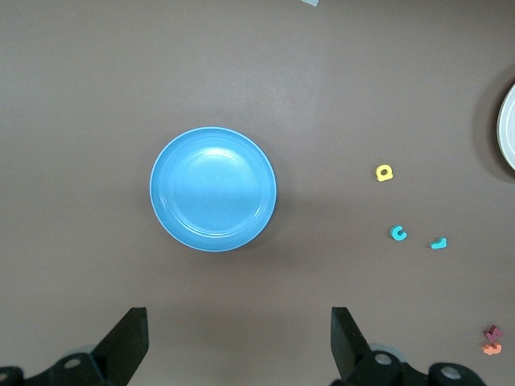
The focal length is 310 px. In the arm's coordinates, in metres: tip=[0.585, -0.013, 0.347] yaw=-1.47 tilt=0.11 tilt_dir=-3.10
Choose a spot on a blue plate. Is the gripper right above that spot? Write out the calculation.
Blue plate: at (213, 188)
Spot straight below the gripper: (254, 191)
Error right in the image ≈ -0.067 m
Error up in the image ≈ 0.007 m
Image right, in the arm's axes = (cos(yaw), sin(yaw)) = (cos(-1.47), sin(-1.47)) = (0.101, -0.995)
Image up, in the arm's axes = (-sin(yaw), cos(yaw)) = (0.995, 0.101)
Move = error right × image right + error up × image up = -0.067 × (0.101, -0.995) + 0.007 × (0.995, 0.101) = (0.000, 0.067) m
Goal = tip + move = (0.585, -0.013) + (0.000, 0.067) = (0.585, 0.054) m
Length of the move = √(0.000² + 0.067²) = 0.067 m
Lined up (within 0.02 m)? 0.067 ≥ 0.02, so no
